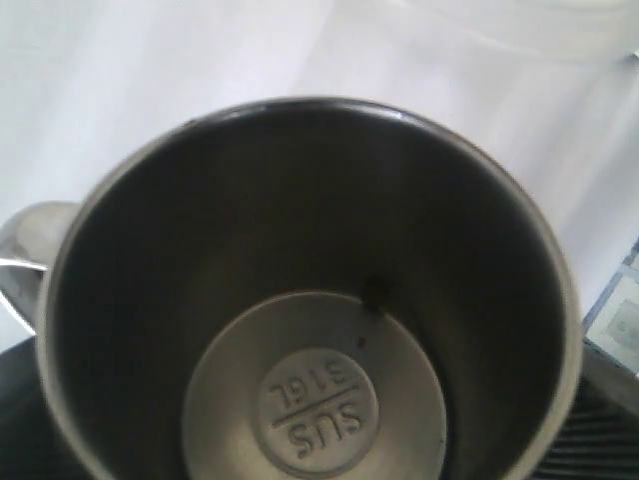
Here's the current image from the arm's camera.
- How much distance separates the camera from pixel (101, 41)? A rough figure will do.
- 409 millimetres
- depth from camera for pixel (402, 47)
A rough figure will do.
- 454 millimetres
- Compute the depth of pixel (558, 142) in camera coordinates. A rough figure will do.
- 508 millimetres
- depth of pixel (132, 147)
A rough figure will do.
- 437 millimetres
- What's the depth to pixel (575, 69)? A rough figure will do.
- 493 millimetres
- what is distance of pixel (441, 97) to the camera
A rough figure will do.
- 472 millimetres
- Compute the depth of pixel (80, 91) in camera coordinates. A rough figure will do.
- 417 millimetres
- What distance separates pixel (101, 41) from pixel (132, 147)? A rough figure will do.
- 89 millimetres
